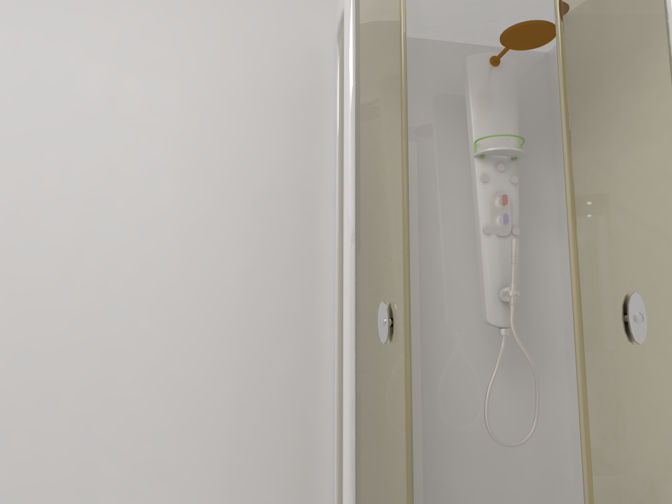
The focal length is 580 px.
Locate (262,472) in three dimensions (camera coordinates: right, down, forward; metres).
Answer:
(-0.24, 0.72, 1.89)

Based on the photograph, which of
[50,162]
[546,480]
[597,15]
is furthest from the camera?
[546,480]

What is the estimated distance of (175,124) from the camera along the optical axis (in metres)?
2.01

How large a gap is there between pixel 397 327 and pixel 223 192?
0.86 metres

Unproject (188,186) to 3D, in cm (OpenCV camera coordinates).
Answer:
(-50, -22, 199)

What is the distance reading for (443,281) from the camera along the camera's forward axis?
2091mm

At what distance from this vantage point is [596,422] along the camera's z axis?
1.21 m

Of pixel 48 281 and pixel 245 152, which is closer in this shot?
pixel 48 281

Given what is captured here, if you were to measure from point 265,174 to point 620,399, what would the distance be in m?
1.32

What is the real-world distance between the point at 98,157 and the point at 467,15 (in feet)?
4.50

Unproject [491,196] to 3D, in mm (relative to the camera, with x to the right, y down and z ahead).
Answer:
(527, -188, 1969)

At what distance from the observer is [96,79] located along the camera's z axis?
198 cm

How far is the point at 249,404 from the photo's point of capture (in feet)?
6.28

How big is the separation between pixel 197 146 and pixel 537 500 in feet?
5.61

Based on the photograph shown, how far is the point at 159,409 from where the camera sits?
1.86m

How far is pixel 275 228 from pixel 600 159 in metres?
1.09

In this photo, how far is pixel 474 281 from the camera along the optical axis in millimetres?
2114

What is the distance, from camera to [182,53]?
206 cm

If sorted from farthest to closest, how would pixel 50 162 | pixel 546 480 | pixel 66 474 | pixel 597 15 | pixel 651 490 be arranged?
pixel 546 480
pixel 50 162
pixel 66 474
pixel 597 15
pixel 651 490

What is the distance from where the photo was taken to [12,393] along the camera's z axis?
1.78 metres

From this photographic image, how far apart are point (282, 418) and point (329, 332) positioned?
32cm

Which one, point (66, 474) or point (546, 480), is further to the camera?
point (546, 480)

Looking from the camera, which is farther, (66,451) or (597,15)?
(66,451)
